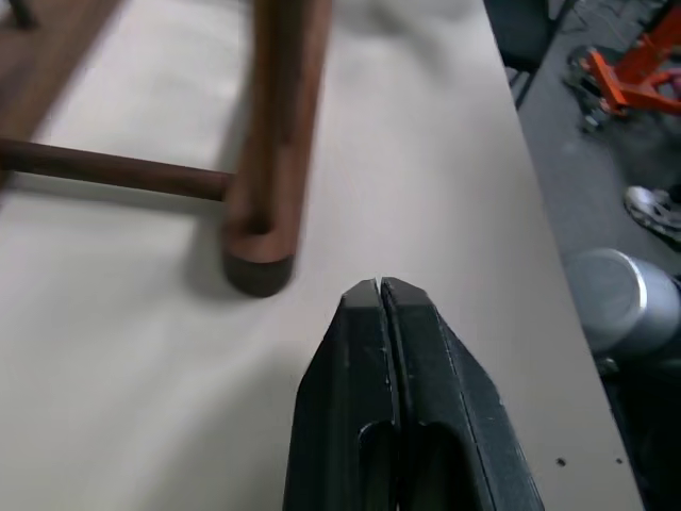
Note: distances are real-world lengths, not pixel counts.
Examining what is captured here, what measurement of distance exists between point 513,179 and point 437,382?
0.475 feet

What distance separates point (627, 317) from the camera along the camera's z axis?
28.8 cm

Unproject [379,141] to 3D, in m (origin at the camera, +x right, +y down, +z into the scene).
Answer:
(0.016, -0.049, 0.178)

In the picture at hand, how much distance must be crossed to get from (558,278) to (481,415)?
0.115 meters

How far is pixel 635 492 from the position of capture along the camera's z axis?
0.118 meters

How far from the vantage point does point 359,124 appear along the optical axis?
0.182m

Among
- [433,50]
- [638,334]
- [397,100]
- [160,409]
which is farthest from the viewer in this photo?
[638,334]

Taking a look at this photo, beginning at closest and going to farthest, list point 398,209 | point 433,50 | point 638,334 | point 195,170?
point 195,170
point 398,209
point 433,50
point 638,334

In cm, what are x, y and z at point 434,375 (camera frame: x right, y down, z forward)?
(1.4, 1.8, 6.4)

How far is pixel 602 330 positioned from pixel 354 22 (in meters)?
0.265

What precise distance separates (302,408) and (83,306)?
0.084 m

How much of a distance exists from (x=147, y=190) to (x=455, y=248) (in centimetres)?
10.6

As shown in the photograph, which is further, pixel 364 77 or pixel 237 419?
pixel 364 77

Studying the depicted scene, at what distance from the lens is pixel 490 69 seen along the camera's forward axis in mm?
232

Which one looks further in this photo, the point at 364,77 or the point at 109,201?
the point at 364,77

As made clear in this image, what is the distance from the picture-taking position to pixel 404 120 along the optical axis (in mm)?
191

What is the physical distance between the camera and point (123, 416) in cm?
10.2

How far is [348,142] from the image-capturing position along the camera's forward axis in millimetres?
174

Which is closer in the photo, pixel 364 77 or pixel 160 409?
pixel 160 409

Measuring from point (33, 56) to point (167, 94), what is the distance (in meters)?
0.045

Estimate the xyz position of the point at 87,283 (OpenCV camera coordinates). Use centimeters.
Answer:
(-7.2, 0.8, 11.9)

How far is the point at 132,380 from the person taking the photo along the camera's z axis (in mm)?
107

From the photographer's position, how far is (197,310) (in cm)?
12.1
